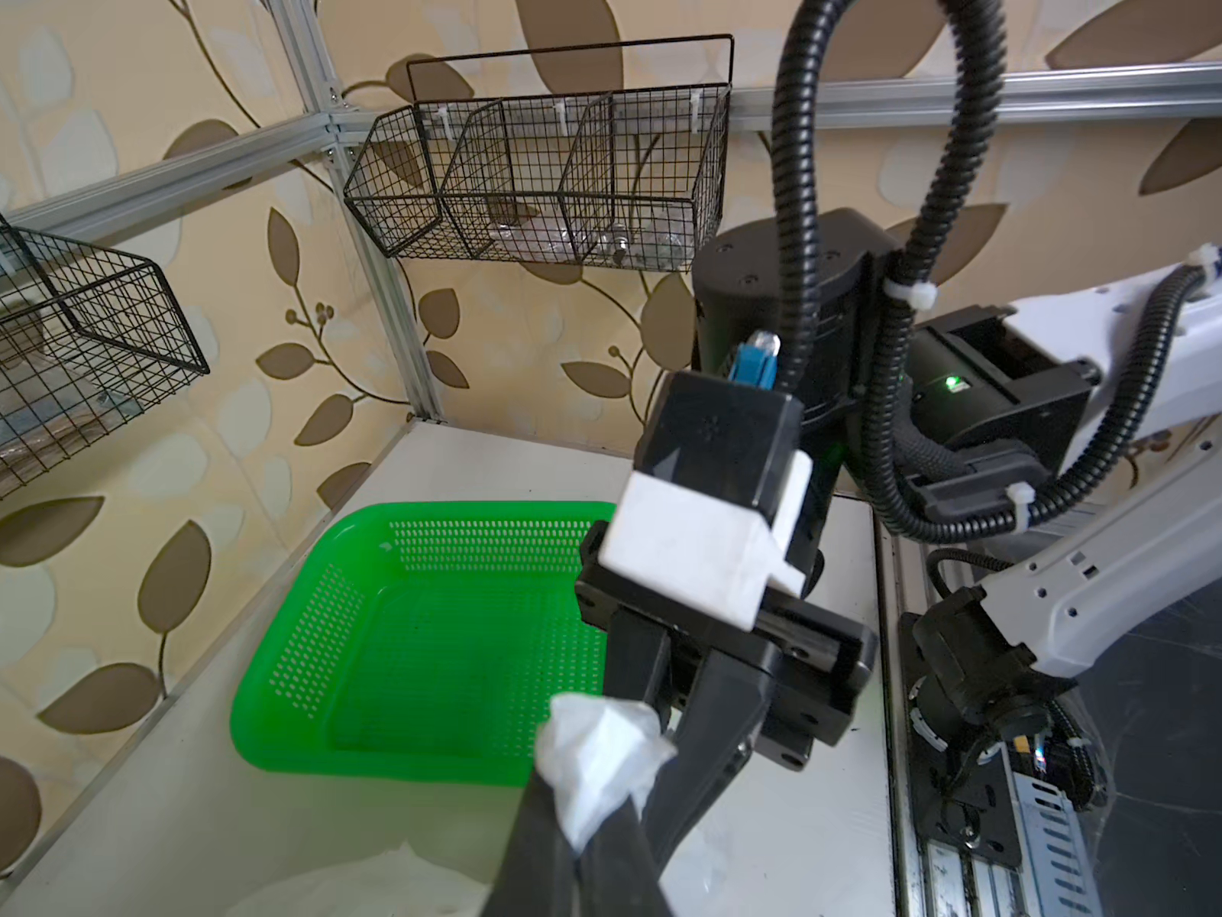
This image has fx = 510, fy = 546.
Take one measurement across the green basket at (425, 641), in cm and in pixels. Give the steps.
Actual span: about 26.1 cm
Edges: (412, 779), (429, 503)
Span in pixels = sqrt((429 - 412)^2 + (779 - 503)^2) = 277 px
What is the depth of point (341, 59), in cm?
60.8
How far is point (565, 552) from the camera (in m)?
0.59
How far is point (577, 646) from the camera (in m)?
0.55
